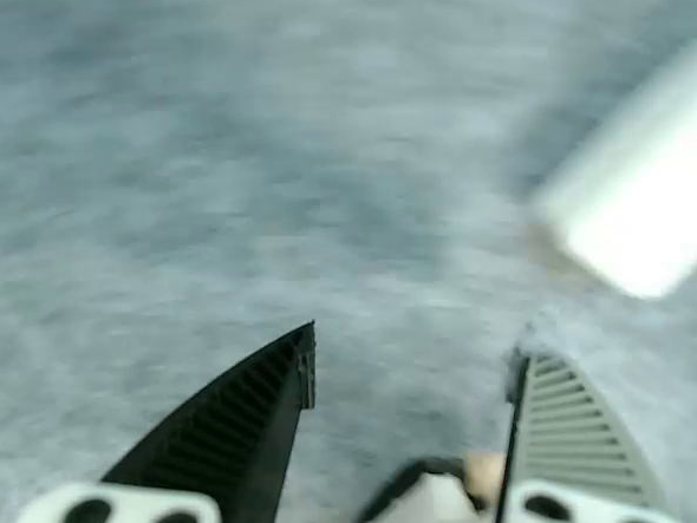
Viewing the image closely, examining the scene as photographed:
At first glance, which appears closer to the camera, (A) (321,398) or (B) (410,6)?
(B) (410,6)

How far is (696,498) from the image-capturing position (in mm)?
193

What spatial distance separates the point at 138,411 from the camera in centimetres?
15.7

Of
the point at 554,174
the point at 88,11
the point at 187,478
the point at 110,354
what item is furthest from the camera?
the point at 110,354

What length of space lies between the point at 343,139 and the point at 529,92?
4.1 cm

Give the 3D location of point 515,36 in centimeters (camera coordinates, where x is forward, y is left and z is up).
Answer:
(10.9, -3.4, 4.6)

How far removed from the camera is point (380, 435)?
0.167m

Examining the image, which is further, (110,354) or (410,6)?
(110,354)

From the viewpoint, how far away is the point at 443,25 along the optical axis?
4.21 inches

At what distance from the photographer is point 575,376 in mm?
111

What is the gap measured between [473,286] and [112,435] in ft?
0.380

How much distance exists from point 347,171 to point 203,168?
32mm

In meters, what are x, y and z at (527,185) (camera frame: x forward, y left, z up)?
(0.127, -0.042, 0.018)

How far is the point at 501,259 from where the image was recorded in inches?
5.39

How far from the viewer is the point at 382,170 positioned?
0.122 meters

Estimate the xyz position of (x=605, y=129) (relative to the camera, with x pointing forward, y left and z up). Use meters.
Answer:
(0.121, -0.057, 0.029)

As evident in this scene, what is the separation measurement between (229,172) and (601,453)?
0.091 m

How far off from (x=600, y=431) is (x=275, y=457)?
0.058 metres

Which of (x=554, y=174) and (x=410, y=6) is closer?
(x=410, y=6)

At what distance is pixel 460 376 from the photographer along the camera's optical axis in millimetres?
157

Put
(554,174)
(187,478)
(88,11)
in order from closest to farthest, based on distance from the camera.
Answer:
1. (187,478)
2. (88,11)
3. (554,174)

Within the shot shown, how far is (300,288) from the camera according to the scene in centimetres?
13.7

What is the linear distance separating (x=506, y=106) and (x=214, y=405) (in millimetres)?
86
